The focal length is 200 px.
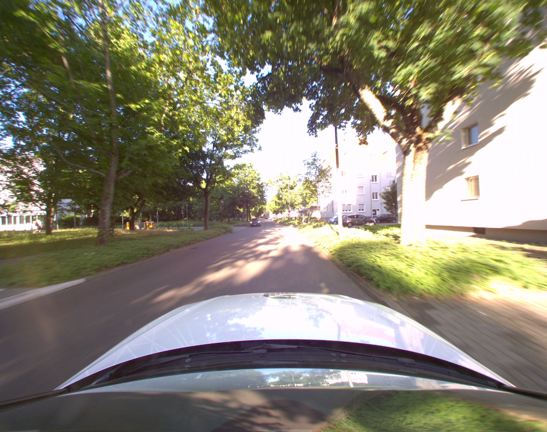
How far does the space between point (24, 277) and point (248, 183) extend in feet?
127

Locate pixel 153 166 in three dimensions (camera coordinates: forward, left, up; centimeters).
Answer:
(961, 580, 223)

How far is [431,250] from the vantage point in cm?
426

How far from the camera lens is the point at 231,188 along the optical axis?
1589 inches

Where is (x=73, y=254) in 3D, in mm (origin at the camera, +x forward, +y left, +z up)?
(6704, 6667, -1281)

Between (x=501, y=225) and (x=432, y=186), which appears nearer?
(x=501, y=225)

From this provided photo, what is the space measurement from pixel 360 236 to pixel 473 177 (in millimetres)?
8655

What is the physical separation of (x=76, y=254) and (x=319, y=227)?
13.8 m

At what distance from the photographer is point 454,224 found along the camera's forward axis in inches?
463

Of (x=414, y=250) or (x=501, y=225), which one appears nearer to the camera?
(x=414, y=250)

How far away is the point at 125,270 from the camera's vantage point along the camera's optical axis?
676 cm

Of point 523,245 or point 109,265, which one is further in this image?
point 523,245

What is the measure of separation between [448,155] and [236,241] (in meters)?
13.9

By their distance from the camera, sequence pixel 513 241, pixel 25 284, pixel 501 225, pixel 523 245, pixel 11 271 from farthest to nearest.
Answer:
pixel 501 225 > pixel 513 241 > pixel 523 245 > pixel 11 271 > pixel 25 284

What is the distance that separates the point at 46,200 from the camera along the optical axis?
1432 cm

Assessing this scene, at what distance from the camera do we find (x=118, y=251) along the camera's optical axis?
25.7ft

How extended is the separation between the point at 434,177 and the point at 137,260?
54.9 feet

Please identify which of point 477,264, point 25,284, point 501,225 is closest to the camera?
point 477,264

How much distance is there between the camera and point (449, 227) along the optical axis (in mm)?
12397

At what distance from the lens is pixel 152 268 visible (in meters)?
6.77

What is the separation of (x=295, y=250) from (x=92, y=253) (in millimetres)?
7429

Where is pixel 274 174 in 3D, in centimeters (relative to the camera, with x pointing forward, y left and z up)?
(5263, 86, 1028)

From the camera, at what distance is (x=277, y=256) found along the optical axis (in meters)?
7.88
